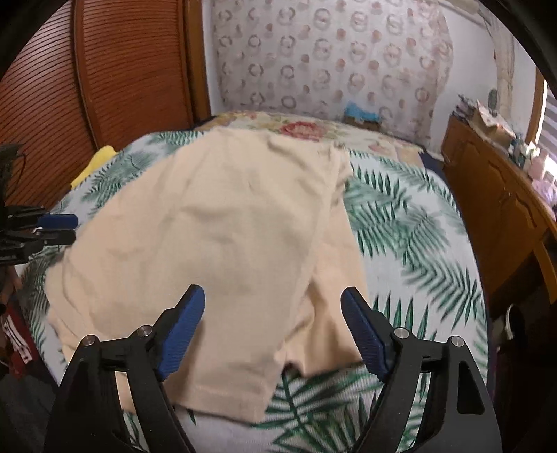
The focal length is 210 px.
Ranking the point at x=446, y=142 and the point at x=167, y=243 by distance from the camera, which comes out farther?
the point at x=446, y=142

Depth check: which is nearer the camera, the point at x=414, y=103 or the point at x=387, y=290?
the point at x=387, y=290

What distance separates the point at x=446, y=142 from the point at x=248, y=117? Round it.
approximately 1.8 m

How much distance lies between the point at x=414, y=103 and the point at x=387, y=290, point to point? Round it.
approximately 2.0 m

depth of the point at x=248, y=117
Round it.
approximately 1.2 m

